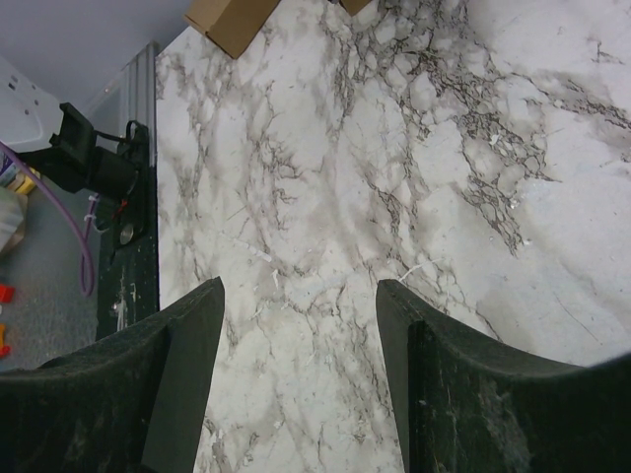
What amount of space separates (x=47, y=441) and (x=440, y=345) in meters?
0.07

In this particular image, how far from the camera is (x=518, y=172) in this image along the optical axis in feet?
0.91

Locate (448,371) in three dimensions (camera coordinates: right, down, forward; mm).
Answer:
(25, 26, 74)

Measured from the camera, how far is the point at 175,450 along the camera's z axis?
0.313 feet

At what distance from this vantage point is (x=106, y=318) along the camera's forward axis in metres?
0.52

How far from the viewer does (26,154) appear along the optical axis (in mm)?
444

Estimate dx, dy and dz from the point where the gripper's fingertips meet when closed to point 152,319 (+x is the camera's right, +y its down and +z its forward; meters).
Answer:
(-0.037, 0.003, -0.047)

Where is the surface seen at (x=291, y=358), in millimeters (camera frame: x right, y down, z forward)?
(-23, 105, 338)

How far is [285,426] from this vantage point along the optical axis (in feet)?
1.06

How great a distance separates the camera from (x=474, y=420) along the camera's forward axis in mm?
62

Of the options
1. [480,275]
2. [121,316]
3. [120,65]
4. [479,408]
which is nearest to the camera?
[479,408]

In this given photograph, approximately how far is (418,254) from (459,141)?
97mm

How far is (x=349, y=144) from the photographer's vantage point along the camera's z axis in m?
0.37

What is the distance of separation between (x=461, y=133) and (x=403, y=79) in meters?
0.09

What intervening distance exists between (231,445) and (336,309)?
159 mm

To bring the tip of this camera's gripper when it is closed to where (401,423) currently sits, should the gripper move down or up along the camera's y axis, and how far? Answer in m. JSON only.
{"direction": "down", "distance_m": 0.036}

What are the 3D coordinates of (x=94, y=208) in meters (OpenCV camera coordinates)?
(-0.361, -0.048, 0.623)

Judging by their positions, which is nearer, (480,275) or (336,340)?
(480,275)

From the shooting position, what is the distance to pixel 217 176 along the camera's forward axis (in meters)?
0.47

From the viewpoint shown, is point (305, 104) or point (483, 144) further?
point (305, 104)

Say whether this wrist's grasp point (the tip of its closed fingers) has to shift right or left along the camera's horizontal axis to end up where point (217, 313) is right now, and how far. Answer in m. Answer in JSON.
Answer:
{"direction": "left", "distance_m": 0.029}

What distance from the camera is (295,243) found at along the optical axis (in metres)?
0.37

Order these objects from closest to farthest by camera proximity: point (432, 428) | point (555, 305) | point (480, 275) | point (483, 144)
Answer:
point (432, 428)
point (555, 305)
point (480, 275)
point (483, 144)

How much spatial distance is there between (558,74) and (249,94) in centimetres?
33.7

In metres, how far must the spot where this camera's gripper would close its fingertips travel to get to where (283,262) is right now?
0.23

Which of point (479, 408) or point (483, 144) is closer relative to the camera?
point (479, 408)

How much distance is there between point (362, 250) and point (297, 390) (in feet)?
0.43
